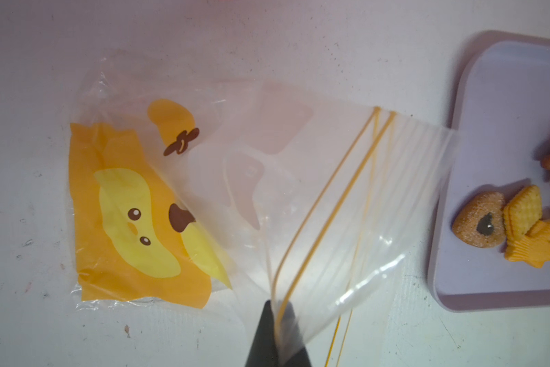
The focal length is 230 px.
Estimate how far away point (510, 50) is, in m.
0.20
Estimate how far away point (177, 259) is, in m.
0.18
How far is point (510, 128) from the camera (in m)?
0.21
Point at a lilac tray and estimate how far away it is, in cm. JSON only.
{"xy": [532, 83], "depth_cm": 20.7}
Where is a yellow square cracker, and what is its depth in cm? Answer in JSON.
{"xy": [522, 211], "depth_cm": 21.0}
